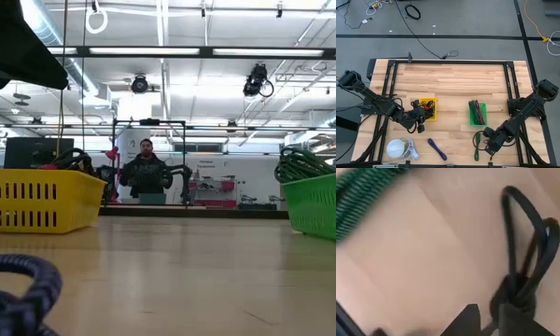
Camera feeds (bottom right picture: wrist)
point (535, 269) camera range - 11.6 centimeters.
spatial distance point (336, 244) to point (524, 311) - 11.8 centimeters.
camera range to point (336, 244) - 17.3 centimeters.
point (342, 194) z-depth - 14.5 centimeters.
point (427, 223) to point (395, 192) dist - 2.3 centimeters.
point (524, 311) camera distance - 12.9 centimeters.
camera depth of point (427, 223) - 14.3 centimeters.
